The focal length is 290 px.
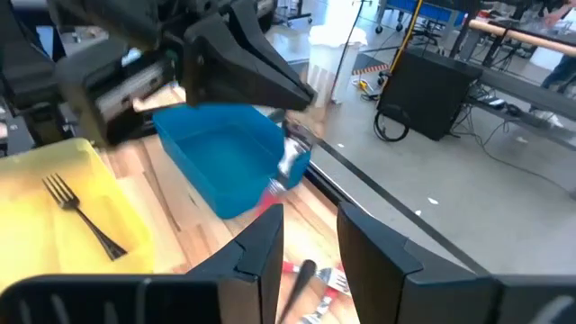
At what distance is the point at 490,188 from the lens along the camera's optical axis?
1.947 m

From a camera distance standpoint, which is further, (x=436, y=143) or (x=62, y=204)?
(x=436, y=143)

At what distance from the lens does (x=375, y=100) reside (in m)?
2.778

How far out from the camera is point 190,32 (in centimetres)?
15.5

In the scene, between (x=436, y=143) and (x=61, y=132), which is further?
(x=436, y=143)

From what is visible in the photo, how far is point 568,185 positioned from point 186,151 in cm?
267.2

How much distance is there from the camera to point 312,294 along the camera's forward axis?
0.375 metres

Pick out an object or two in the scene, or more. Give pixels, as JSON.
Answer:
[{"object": "fork", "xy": [287, 166]}]

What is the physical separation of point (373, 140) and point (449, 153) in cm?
58.3

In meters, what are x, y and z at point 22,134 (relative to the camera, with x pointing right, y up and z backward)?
(-0.463, 0.051, -0.507)

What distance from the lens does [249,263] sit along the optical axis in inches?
2.46

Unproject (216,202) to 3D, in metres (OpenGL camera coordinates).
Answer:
(-0.100, -0.057, -0.421)

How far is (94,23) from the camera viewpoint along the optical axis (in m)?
0.173

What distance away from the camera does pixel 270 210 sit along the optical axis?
3.79 inches

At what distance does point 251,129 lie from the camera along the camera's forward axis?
610mm

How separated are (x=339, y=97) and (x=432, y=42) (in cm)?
132.4

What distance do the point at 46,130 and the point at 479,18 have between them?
8.479 feet
